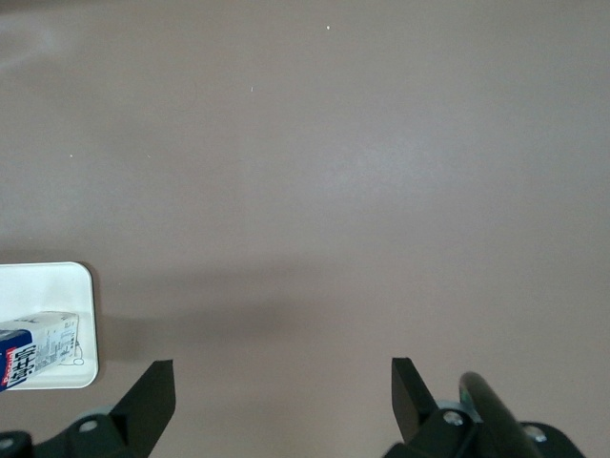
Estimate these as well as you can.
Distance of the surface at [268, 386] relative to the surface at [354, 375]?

Between the surface at [354, 375] and the surface at [268, 386], the distance is 14.8 centimeters.

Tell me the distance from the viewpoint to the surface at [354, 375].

Relative to the camera, the surface at [354, 375] sits at a depth of 62.0 centimeters.

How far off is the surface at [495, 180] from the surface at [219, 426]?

Measured point to point, the surface at [219, 426] and the surface at [495, 180] are 62.2 centimeters apart.

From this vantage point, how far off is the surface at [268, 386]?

Relative to the camera, the surface at [268, 386] sits at a depth of 62.8 centimeters.

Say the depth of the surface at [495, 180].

The camera is separated from the surface at [495, 180] by 59.1 centimeters.

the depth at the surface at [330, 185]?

The depth at the surface at [330, 185] is 60.4 centimeters.

